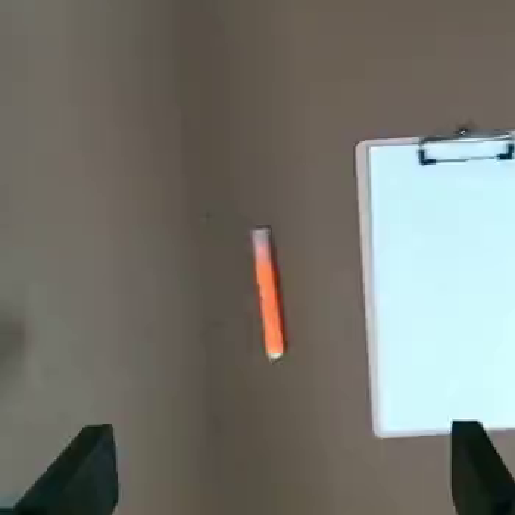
Is the tool tip left of the orange pencil? True or false?
Answer: False
How far does the hand have to reach forward to get level with the orange pencil, in inches? Number only.
Answer: 16.7
